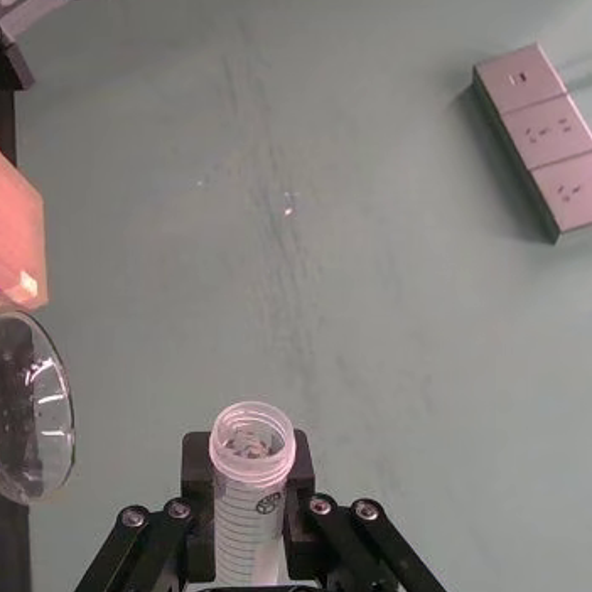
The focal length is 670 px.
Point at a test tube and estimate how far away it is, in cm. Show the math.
Position in the image: (253, 444)
Endpoints: (215, 493), (284, 493)
Span in pixels = 284 - 215 = 69 px
Real span ≈ 1.5 cm
Distance from the camera = focal length * real span / span in pixels = 670 * 1.5 / 69 = 14.6 cm
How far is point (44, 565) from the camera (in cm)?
76.1
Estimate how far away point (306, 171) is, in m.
0.899
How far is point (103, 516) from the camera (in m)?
0.767
